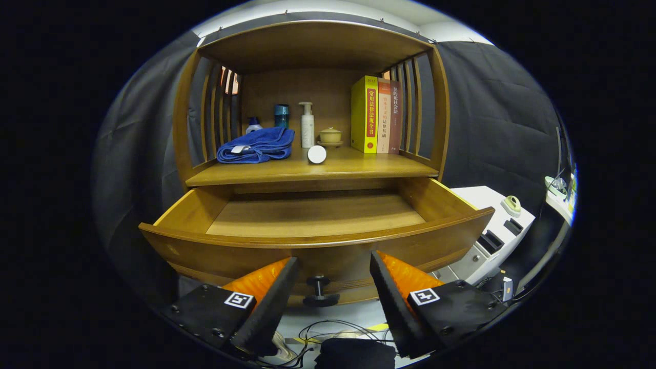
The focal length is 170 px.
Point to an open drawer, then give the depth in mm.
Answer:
(318, 215), 373 mm

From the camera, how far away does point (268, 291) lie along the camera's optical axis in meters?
0.08

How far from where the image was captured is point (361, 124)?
46.3cm

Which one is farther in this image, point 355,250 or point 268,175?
point 268,175

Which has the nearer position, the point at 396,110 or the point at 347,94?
the point at 396,110

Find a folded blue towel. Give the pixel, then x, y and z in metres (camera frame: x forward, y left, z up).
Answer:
(257, 146), at (0.352, 0.174, 0.119)

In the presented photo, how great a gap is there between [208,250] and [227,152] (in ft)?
1.04

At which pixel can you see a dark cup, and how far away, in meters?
(281, 116), 0.497 meters

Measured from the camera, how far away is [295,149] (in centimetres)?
51.5

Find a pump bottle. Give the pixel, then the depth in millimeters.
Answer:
(307, 125), 527 millimeters

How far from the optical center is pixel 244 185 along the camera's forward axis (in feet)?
1.48

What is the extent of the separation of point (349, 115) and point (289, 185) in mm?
376

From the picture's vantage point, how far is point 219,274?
0.14m

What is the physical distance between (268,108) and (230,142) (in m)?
0.26

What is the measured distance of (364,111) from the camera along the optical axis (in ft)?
1.40

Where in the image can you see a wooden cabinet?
(312, 50)

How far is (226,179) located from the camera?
0.865ft

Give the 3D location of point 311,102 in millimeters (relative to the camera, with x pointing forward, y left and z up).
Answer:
(505, 71, 354)

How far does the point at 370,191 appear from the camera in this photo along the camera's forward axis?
485 millimetres

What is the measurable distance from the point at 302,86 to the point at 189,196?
0.55 metres

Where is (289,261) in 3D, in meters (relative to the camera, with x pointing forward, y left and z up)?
(0.124, 0.035, -0.066)

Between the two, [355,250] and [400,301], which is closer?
[400,301]

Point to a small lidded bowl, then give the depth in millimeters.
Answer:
[330,136], 517 millimeters
